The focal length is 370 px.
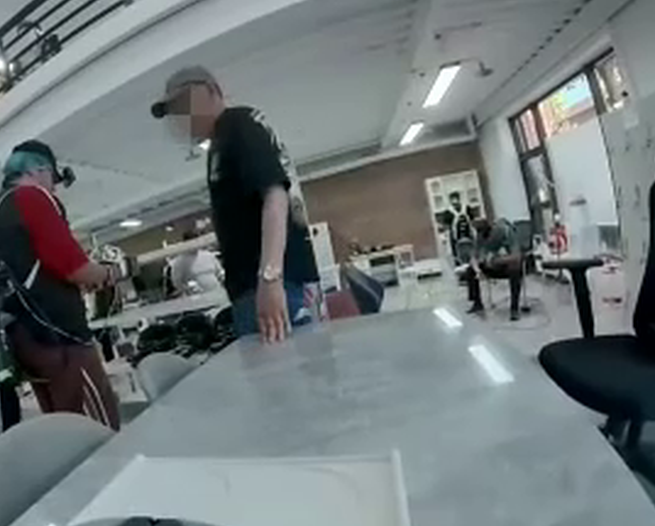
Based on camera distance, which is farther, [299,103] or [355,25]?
[299,103]

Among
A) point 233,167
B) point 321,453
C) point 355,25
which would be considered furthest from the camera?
point 355,25

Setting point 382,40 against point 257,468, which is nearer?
point 257,468

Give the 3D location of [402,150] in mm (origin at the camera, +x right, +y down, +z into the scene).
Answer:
(1145, -1658, 5912)

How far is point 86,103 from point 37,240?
6.080 feet

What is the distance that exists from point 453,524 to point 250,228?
1052 mm

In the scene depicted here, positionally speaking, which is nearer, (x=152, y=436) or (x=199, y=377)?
(x=152, y=436)

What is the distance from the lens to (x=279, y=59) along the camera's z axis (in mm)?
3218

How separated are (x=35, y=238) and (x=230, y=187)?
2.185ft

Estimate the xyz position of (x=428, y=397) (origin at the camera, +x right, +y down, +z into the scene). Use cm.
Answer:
(15.5, 18.6, 54.5)

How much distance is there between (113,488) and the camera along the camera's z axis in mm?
241

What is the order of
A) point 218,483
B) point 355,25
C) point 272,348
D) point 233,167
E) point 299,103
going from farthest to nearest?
point 299,103
point 355,25
point 233,167
point 272,348
point 218,483

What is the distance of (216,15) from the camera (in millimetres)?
2150

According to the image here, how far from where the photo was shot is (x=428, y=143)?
19.468 feet

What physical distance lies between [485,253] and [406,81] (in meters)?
2.007

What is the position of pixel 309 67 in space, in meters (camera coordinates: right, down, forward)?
(-0.071, -1.819, 3.493)

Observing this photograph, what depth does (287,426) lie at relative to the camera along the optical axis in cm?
50.1

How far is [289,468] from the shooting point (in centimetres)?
27.8

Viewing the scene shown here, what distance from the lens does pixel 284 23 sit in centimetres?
234.0

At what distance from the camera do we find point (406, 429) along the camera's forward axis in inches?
18.12

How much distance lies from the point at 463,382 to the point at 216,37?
241.7 cm

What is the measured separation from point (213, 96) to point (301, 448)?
123.3 centimetres

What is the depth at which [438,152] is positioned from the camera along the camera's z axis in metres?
5.902
